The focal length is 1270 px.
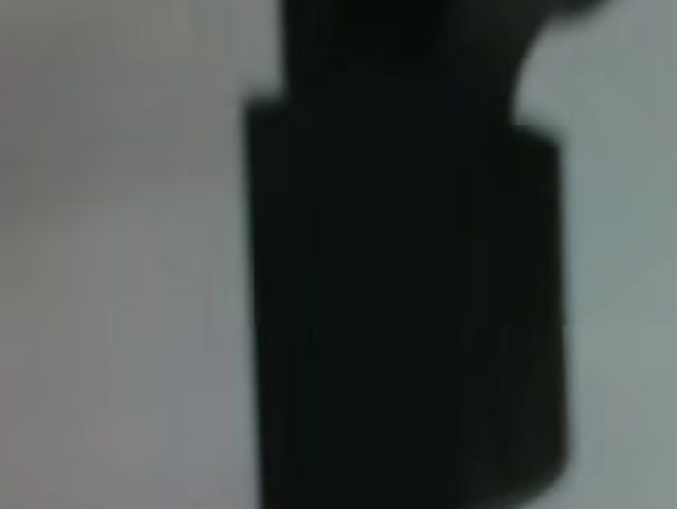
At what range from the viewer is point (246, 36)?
9.44 inches

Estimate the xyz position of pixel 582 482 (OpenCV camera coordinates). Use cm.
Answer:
(4.2, 3.9, 21.5)

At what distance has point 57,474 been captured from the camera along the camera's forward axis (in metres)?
0.222

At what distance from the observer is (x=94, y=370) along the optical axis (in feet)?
0.742

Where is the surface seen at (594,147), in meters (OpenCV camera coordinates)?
(0.047, -0.020, 0.230)

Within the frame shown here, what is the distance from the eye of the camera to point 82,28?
24.2 cm

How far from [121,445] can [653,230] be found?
101mm

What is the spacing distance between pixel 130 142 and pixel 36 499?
0.065m

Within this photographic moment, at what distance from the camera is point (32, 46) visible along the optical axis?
0.794 ft

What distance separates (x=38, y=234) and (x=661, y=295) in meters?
0.112

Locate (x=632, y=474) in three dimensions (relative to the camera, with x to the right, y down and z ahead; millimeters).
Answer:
(51, 38, 215)

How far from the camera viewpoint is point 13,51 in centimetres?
24.2

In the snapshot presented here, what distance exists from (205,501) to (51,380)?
35mm

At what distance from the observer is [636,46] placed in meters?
0.234

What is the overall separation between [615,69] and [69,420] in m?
0.116

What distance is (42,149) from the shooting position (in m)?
0.237

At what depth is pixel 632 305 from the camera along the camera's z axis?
22.2cm
